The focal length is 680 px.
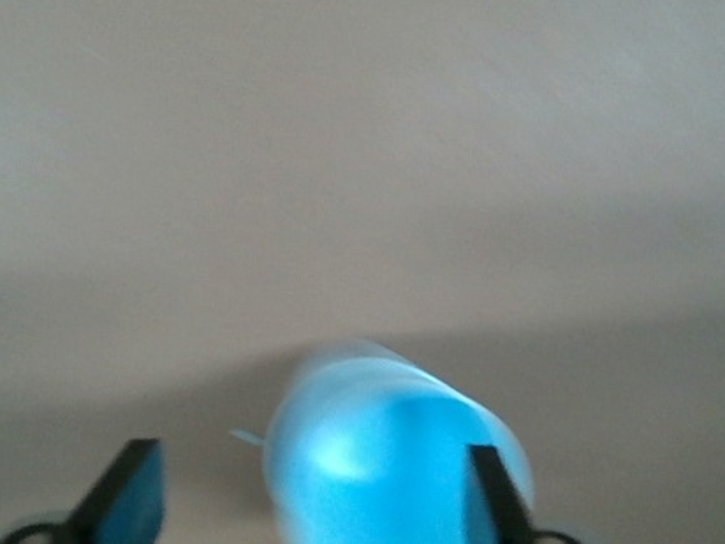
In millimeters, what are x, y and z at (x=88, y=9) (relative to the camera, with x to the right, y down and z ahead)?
(-123, -118, 298)

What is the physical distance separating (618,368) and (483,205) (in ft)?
0.365

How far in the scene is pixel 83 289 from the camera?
31.6 centimetres

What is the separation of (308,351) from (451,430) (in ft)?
0.253

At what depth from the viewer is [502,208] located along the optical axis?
0.335 m

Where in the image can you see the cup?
(395, 502)

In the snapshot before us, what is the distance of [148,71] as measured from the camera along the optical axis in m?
0.306

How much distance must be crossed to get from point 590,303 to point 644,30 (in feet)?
0.454

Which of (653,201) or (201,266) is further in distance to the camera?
(653,201)

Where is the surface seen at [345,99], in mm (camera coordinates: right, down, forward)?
(-8, -82, 318)

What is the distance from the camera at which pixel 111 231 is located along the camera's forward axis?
31.3 centimetres

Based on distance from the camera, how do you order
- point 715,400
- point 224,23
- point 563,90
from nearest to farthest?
point 224,23
point 563,90
point 715,400

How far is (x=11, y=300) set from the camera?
0.312 m

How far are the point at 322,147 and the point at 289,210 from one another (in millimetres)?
34

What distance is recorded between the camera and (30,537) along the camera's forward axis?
0.375ft

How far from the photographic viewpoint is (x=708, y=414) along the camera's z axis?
0.362 meters

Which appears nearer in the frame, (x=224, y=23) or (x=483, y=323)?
(x=224, y=23)

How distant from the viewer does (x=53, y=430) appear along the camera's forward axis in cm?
32.3
